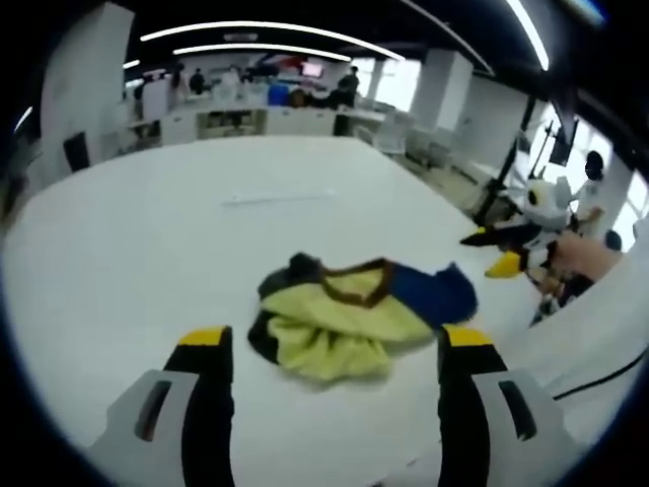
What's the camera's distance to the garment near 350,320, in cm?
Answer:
~24.8 centimeters
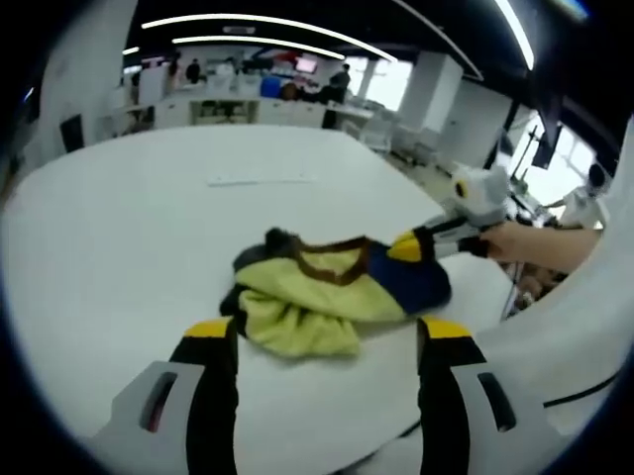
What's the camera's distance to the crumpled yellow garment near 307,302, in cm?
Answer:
~23.5 centimeters
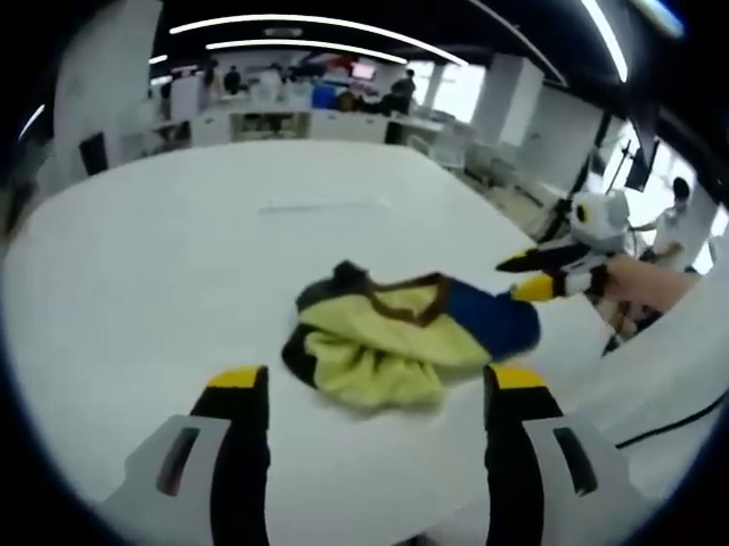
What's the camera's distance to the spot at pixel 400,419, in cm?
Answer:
~22.0 centimeters
